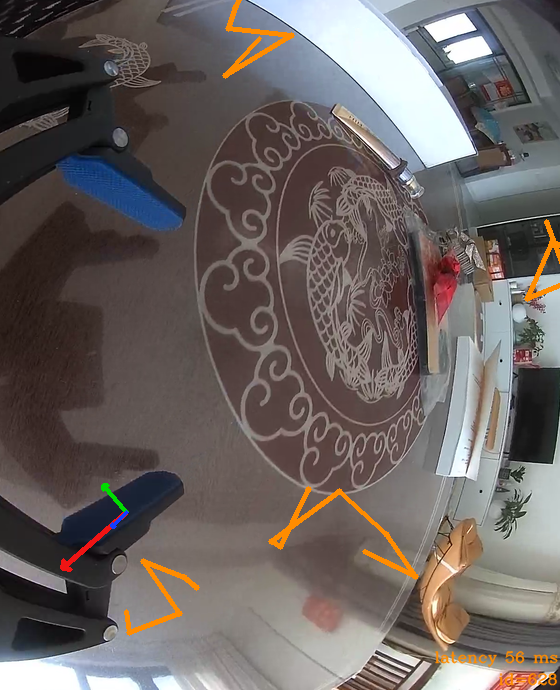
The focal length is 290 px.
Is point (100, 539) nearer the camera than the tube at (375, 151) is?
yep
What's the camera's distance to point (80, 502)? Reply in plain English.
9 cm.
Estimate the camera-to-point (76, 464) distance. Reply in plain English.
Approximately 9 cm.
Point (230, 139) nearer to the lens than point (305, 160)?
yep
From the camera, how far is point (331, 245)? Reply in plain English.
The camera is 20 cm from point (331, 245).
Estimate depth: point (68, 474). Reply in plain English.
Around 9 cm.
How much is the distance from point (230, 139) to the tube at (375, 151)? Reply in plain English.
Estimated: 19 cm.
